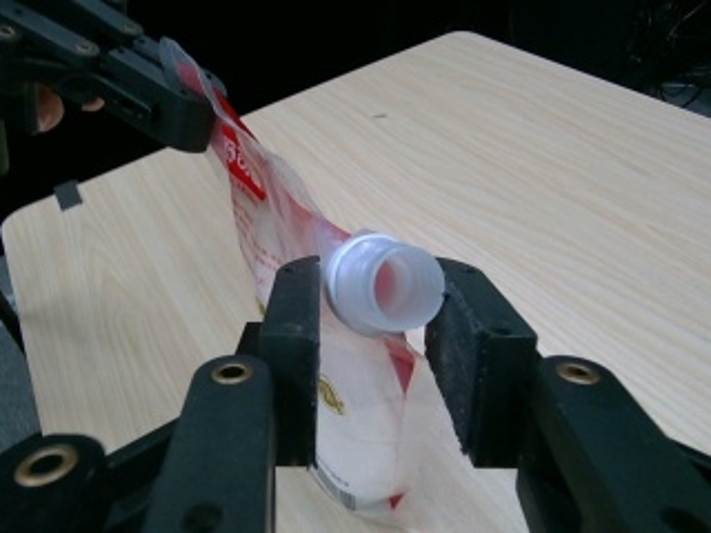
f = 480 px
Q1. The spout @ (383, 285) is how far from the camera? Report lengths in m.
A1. 0.087 m.

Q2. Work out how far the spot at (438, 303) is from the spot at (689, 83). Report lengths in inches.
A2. 78.4 in.

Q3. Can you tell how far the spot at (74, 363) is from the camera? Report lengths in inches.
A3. 12.7 in.

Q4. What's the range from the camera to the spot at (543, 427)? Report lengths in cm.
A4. 6.6 cm.

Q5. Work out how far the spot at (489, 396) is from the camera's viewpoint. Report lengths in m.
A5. 0.077 m.

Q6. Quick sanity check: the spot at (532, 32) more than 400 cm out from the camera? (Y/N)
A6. N.

